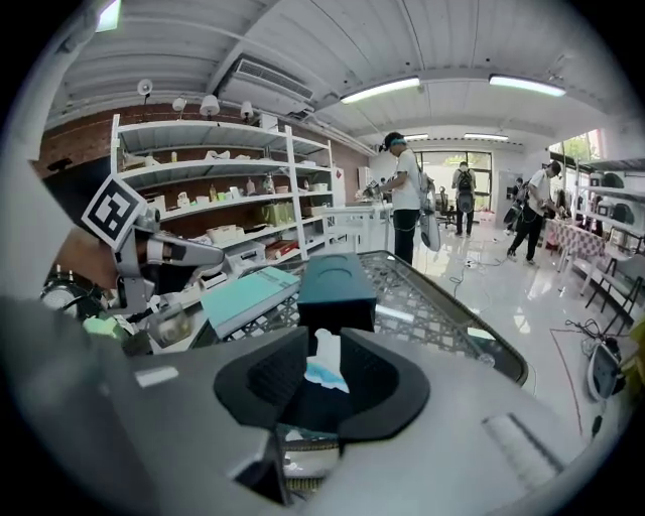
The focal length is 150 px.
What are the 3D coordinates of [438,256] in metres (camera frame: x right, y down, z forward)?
(1.670, 0.047, 1.975)

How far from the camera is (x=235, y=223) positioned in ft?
6.452

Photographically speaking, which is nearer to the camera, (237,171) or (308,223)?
(237,171)

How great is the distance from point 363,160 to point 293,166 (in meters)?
3.975

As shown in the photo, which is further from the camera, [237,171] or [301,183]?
[301,183]

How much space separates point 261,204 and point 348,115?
2865mm

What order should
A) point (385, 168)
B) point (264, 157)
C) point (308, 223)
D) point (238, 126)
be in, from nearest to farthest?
point (238, 126) < point (264, 157) < point (308, 223) < point (385, 168)

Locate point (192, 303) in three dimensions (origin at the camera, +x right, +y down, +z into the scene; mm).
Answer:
(-1281, 483, 1139)

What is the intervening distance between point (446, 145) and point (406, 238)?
485.5cm

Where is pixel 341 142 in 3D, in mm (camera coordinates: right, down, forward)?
(385, -3016, 3599)

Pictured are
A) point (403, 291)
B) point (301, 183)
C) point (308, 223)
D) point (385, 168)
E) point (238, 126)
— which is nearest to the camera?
point (403, 291)

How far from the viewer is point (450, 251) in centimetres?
207.4

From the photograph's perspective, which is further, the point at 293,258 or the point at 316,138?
the point at 316,138

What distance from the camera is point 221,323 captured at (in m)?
0.265

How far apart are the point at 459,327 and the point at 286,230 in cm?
268.1

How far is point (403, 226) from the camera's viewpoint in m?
1.294

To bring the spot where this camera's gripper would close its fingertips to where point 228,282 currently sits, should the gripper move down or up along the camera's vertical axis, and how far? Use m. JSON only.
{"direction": "down", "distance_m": 0.264}

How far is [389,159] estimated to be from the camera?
4.401m

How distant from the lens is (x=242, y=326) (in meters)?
0.310

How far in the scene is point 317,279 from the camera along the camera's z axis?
34.5 centimetres

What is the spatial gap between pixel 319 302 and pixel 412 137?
4.721 meters

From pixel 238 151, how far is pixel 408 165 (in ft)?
7.220

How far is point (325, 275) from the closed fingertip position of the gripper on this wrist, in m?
0.257

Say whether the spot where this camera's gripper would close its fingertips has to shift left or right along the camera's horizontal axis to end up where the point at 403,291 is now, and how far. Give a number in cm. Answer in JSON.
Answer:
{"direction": "right", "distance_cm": 21.8}

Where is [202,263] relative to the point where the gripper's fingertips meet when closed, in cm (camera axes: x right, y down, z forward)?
(-16.5, -3.9, 6.8)

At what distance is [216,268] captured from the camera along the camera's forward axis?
1.405 meters

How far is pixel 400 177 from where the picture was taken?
117.3 cm
